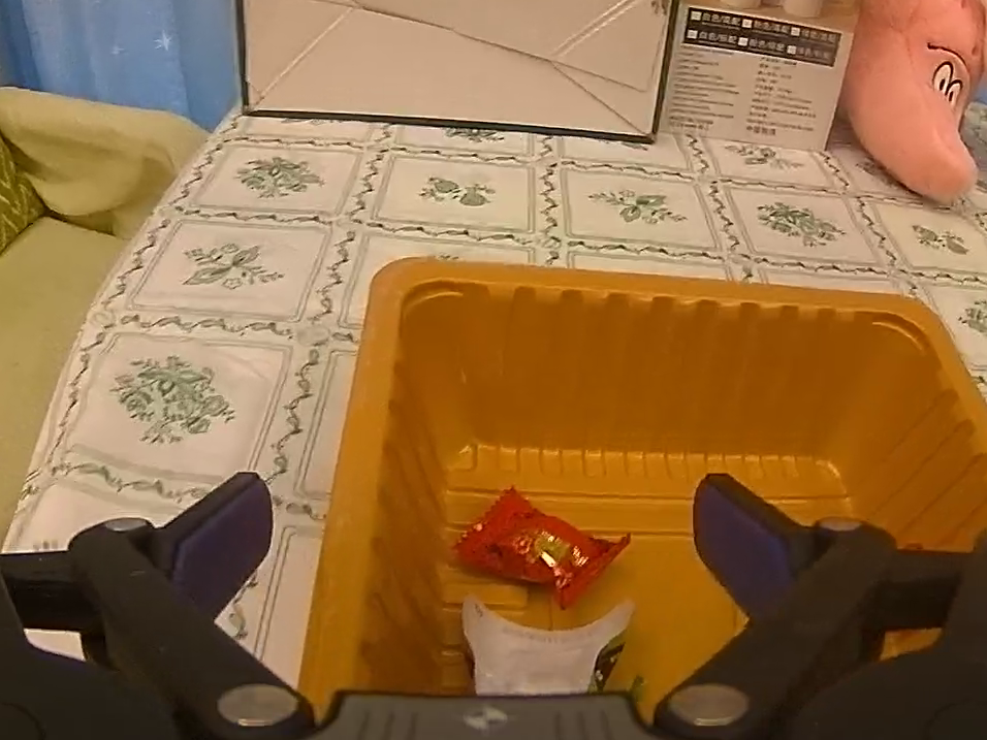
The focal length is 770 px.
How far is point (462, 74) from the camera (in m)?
0.47
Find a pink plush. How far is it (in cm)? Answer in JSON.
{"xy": [912, 79], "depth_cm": 46.8}
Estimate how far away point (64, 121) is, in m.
0.91
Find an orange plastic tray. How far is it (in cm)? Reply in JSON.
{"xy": [648, 306], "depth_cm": 26.3}
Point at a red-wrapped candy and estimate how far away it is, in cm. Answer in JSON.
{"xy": [540, 549], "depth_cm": 23.3}
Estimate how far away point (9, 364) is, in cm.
75.2
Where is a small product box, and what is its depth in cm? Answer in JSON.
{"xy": [763, 6], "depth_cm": 45.5}
